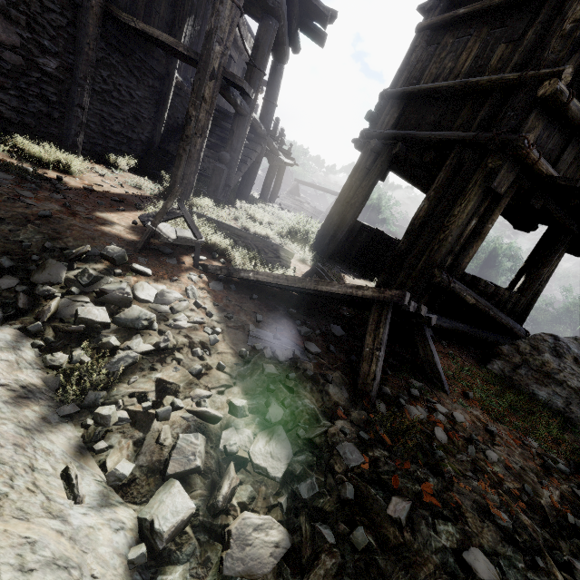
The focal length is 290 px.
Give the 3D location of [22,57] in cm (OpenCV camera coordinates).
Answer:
(-370, -321, 401)

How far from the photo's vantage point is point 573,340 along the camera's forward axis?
462 centimetres

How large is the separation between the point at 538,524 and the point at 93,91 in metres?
8.06

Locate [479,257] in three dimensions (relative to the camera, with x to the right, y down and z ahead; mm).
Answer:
(21921, -3773, 33591)

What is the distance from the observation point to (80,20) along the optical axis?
15.2 feet

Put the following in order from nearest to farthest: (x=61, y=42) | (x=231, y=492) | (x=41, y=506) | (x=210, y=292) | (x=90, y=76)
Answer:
1. (x=41, y=506)
2. (x=231, y=492)
3. (x=210, y=292)
4. (x=61, y=42)
5. (x=90, y=76)

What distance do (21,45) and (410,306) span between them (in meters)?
6.01

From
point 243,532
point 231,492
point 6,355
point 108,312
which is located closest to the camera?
point 243,532

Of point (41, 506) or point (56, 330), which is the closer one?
point (41, 506)

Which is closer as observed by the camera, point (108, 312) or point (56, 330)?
point (56, 330)

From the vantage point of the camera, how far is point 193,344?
7.01ft

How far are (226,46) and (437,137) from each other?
383 centimetres

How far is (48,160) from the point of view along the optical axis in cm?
421

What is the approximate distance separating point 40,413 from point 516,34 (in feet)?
23.5

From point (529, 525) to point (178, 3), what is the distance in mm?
9960

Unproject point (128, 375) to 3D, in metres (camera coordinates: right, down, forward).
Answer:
(-0.98, 0.52, 1.76)

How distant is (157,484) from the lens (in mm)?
1385

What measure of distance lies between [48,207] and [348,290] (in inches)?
124

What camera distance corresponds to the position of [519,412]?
321 cm

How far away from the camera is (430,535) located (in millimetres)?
1525

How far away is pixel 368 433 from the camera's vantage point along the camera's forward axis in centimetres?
189

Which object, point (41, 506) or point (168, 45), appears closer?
point (41, 506)

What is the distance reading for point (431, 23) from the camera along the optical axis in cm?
577
